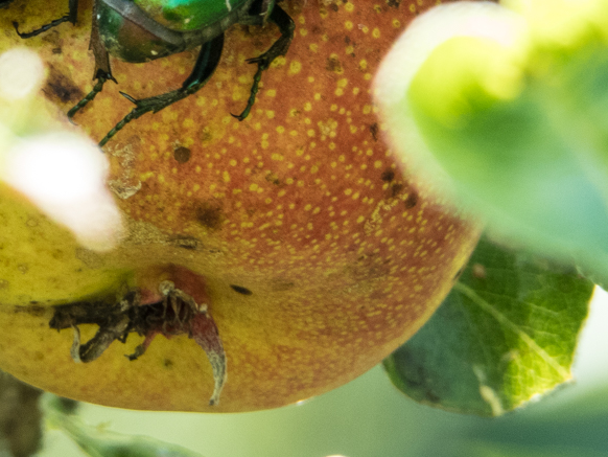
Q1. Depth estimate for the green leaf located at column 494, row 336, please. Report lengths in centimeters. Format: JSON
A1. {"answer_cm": 18.2}

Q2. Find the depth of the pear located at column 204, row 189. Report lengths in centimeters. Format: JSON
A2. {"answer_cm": 14.3}

